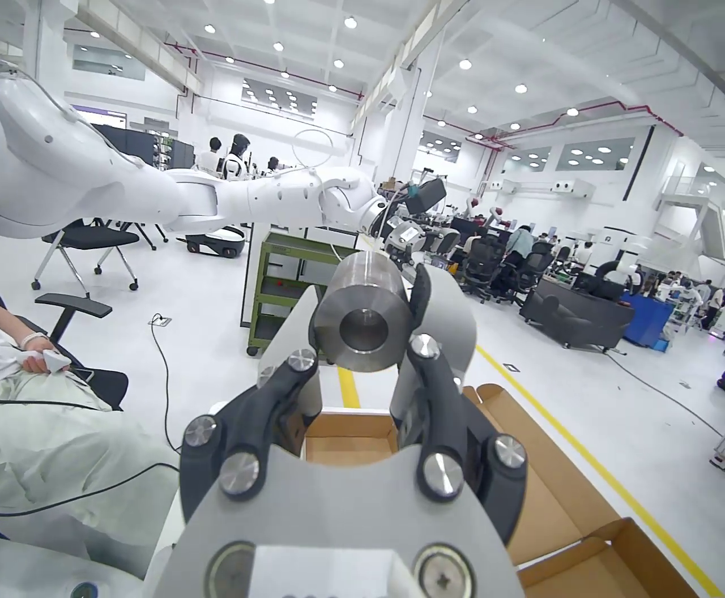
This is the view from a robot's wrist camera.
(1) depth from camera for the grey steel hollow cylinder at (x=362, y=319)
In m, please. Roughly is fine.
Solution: Around 0.11 m.
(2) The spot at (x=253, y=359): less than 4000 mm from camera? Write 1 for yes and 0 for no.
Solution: 1
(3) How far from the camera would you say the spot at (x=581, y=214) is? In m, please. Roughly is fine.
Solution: Roughly 4.70 m from the viewpoint.
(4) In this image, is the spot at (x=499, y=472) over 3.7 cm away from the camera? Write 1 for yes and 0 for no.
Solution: 1
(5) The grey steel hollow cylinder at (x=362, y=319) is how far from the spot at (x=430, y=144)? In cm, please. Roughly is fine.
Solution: I'd say 672 cm.
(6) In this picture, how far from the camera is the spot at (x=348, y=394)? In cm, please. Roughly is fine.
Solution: Depth: 152 cm.
